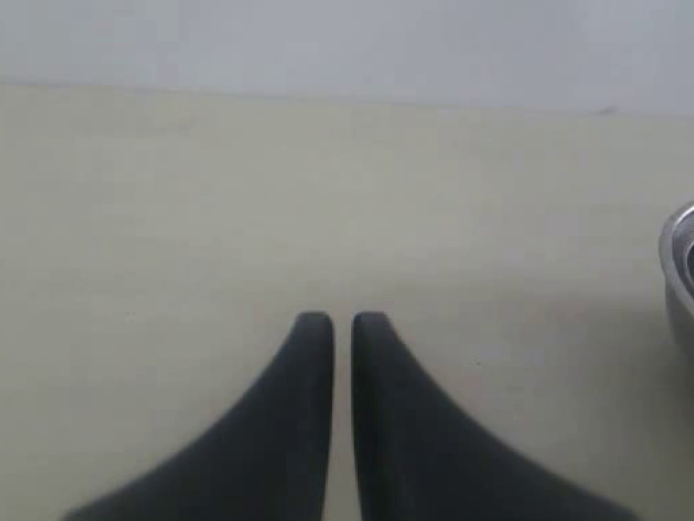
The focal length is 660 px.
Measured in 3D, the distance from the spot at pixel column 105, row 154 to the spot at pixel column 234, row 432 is 49.5 cm.
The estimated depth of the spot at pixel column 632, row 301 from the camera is 43.4 cm.
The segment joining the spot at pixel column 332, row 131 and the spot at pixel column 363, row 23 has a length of 11.2 cm.
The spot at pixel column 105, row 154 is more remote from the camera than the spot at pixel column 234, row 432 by 44.9 cm.
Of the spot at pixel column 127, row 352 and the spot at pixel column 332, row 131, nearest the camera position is the spot at pixel column 127, row 352.
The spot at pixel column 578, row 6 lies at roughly 62.1 cm from the camera.
